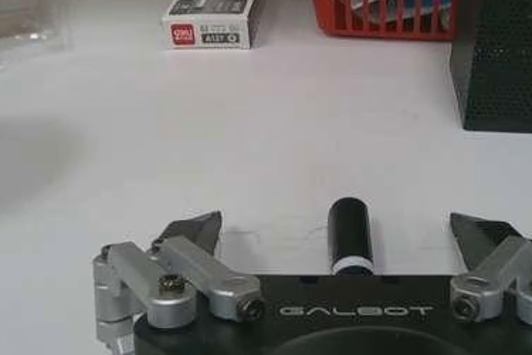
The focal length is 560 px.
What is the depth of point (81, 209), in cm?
23.7
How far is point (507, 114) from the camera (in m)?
0.27
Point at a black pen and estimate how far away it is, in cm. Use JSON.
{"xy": [349, 237], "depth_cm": 19.7}
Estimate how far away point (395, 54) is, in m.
0.35
